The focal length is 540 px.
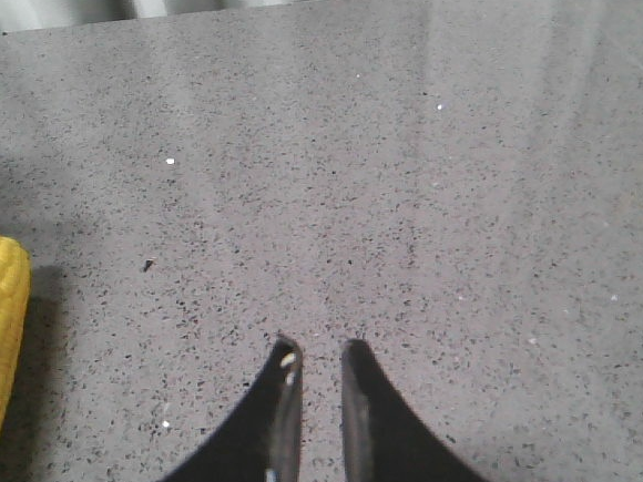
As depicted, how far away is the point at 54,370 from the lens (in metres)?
0.252

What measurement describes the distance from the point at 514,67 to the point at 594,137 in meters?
0.105

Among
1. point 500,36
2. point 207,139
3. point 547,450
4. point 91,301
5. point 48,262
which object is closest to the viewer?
point 547,450

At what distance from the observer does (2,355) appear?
0.229 meters

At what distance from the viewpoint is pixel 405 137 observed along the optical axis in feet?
1.210

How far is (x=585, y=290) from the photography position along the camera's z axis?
10.50 inches

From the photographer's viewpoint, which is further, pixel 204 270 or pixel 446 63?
pixel 446 63

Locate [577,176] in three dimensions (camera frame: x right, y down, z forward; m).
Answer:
(0.154, -0.039, 0.328)

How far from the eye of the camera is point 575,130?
0.362m

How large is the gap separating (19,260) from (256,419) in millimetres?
227

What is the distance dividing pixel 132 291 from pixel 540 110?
0.970 feet

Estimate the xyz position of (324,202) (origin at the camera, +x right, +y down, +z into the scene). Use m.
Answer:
(0.002, -0.023, 0.326)

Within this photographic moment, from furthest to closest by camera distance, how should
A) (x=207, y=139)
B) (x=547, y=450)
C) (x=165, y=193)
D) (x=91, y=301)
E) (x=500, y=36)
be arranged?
(x=500, y=36), (x=207, y=139), (x=165, y=193), (x=91, y=301), (x=547, y=450)

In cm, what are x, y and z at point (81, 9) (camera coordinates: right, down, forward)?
(-23.4, -22.6, 52.9)

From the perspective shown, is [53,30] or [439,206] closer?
[439,206]

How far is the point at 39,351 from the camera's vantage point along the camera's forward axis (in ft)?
0.855

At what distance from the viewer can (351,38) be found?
0.484 m

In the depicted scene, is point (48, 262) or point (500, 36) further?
point (500, 36)

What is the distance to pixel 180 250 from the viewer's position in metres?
0.304

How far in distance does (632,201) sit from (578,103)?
0.106 m

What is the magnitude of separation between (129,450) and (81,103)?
0.303 meters

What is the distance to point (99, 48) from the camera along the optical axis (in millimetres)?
498

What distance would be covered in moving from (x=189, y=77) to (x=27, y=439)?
31.0cm
